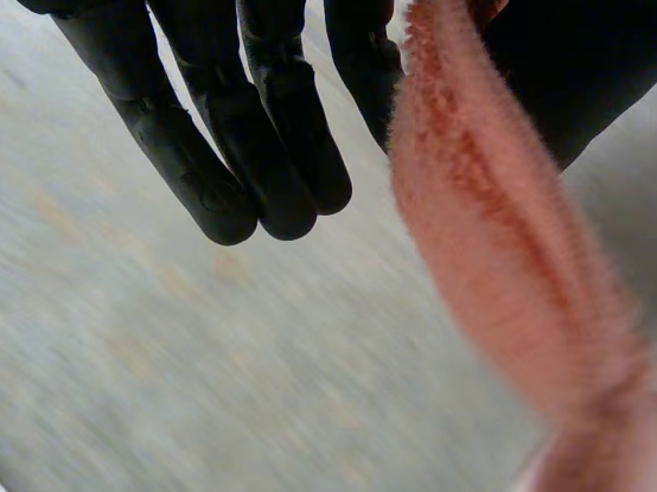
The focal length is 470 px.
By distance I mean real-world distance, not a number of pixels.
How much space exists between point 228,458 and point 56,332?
228mm

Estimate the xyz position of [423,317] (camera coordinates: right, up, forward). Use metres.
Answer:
(0.109, -0.081, 0.528)

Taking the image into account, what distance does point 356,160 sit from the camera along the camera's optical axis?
546mm

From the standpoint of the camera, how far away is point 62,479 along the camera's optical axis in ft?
1.603

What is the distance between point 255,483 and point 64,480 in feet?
0.647

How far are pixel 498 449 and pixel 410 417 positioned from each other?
0.106 meters

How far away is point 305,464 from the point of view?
1.657ft

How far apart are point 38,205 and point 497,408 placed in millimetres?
554

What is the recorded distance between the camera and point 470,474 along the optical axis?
0.511 m

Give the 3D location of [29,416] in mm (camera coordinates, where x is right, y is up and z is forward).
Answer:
(-313, -179, 492)

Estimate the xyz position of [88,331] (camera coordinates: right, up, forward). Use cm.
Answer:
(-25.7, -9.2, 50.4)

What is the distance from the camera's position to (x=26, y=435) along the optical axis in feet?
1.607

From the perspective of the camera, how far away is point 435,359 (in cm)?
52.3

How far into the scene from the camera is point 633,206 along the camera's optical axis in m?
0.554

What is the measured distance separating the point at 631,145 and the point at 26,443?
30.32 inches

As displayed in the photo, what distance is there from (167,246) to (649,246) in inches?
22.31

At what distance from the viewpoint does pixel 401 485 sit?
507 mm

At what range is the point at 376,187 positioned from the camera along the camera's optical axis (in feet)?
1.779
